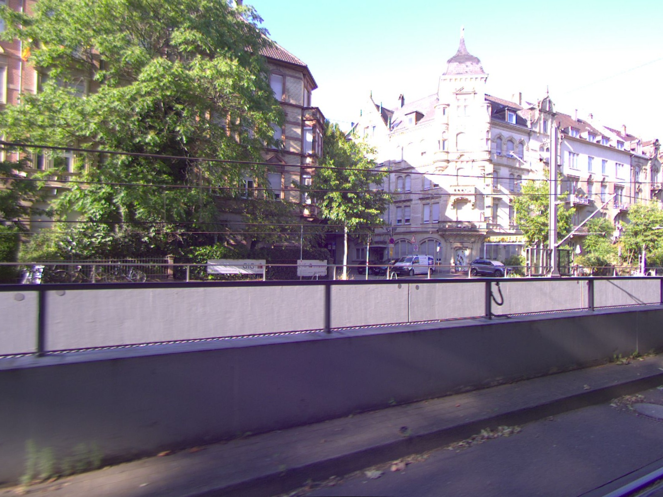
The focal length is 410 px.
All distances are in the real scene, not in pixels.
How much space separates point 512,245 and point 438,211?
32.2 feet

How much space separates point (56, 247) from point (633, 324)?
23077mm

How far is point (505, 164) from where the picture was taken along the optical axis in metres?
43.7

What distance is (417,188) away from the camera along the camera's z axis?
44761 millimetres

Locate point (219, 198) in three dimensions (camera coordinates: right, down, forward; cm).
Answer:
(-793, -340, 2952)

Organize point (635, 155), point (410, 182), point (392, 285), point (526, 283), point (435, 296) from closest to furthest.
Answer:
point (392, 285)
point (435, 296)
point (526, 283)
point (410, 182)
point (635, 155)

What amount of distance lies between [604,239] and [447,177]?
2140 centimetres

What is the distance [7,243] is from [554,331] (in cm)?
2245

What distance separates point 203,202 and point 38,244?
8.33 meters

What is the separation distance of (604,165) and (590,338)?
59193 mm

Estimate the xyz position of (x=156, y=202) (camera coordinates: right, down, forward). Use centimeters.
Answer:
(-858, -217, 2050)

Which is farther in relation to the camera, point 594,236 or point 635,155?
point 635,155

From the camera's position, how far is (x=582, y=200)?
161ft

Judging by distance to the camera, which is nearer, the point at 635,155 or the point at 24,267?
the point at 24,267

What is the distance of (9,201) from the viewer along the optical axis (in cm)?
1628

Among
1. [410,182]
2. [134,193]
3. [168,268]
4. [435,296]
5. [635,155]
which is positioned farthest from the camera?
[635,155]

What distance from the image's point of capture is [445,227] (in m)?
41.1

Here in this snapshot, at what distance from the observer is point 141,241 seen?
71.8 ft

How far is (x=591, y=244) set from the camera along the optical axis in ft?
159

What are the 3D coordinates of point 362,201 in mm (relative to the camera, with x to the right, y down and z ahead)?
(1729, -2496, 22225)

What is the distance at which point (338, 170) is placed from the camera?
2376 cm

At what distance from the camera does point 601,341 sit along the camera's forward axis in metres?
5.28

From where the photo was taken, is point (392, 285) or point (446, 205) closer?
point (392, 285)
